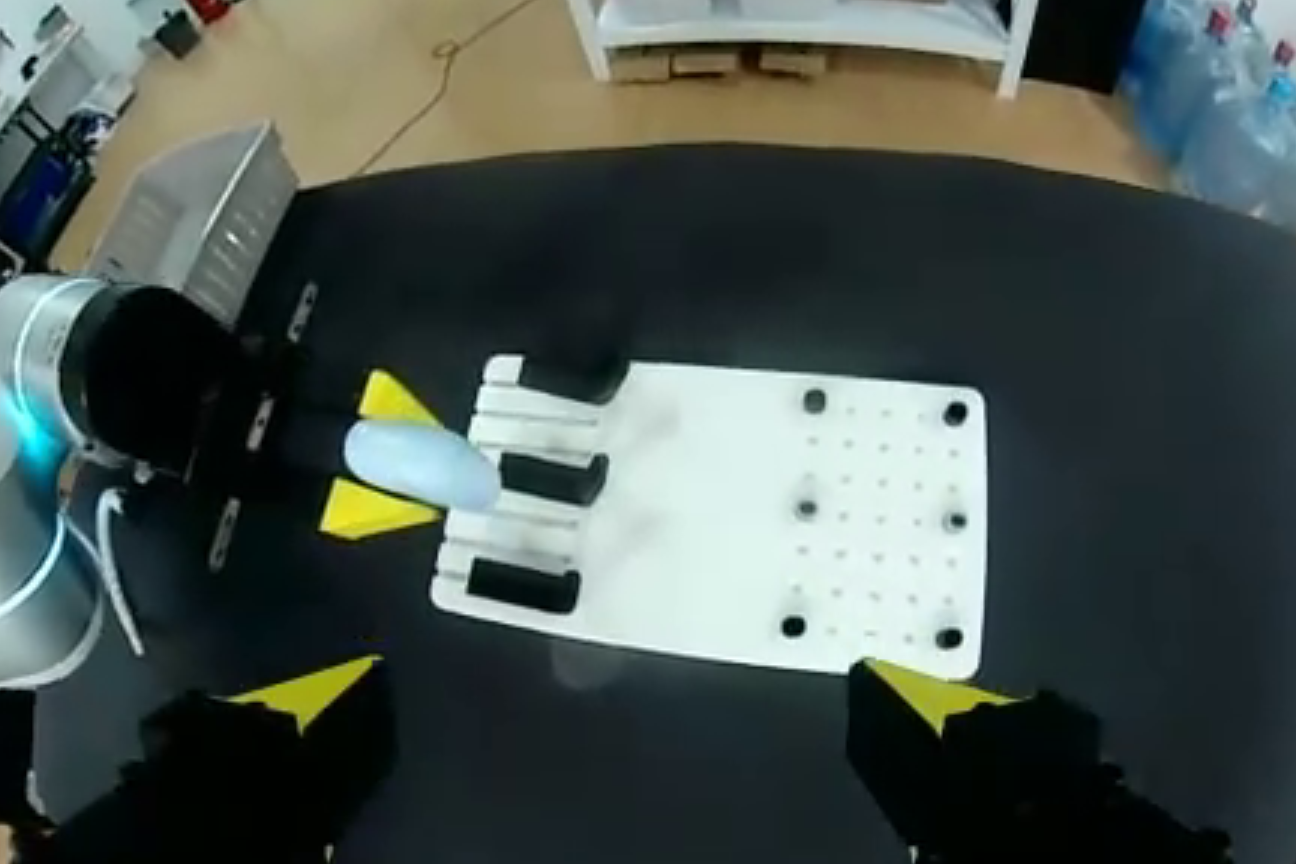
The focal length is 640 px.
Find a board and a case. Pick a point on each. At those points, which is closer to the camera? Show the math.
Board: at (880, 583), depth ≈ 29.9 cm
Case: at (427, 469), depth ≈ 19.5 cm
Compare the depths: 19.5 < 29.9
Closer to the camera: case
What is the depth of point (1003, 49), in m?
1.199
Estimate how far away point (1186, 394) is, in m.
0.299
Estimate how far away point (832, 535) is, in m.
0.312
